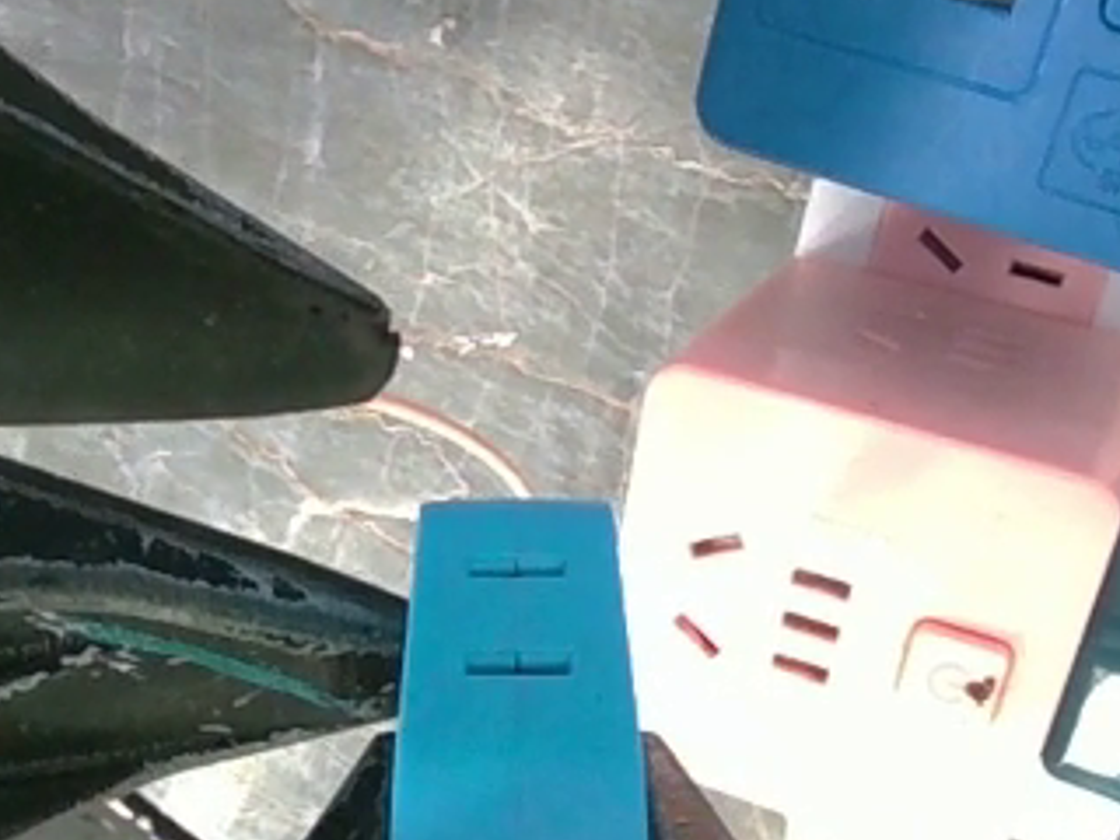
Looking at this image, is the blue cube-shaped socket adapter at <512, 813> placed to the right or the left of the pink cube-shaped socket adapter at <894, 428>?
Options: right | left
Answer:
left
The pink cube-shaped socket adapter at <894, 428> won't move. To reach it, does the blue cube-shaped socket adapter at <512, 813> go up or down in the image?
Options: up | down
Answer:
up
Is the pink cube-shaped socket adapter at <894, 428> wider than 9.8 cm in width?
Options: Yes | No
Answer:
No
For the pink cube-shaped socket adapter at <894, 428> to reach the blue cube-shaped socket adapter at <512, 813>, which depth direction relative to the camera is needed: farther or closer?
Options: farther | closer
Answer:
closer
